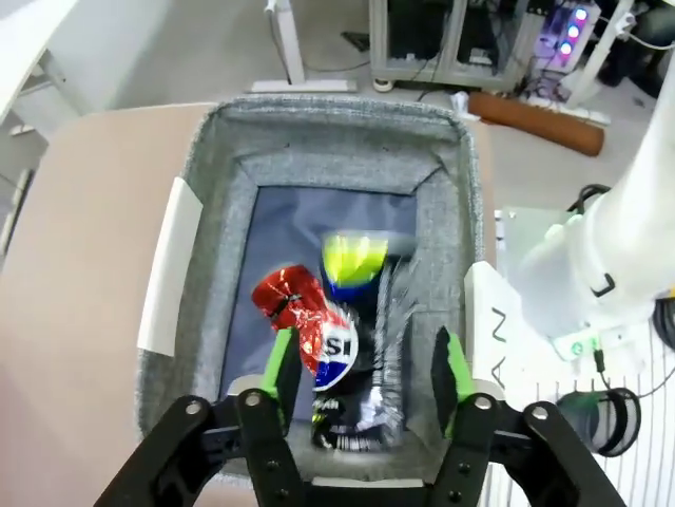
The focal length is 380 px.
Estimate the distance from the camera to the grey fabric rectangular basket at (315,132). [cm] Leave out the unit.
33.1
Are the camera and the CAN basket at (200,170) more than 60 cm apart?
Nope
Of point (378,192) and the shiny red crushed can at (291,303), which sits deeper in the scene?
point (378,192)
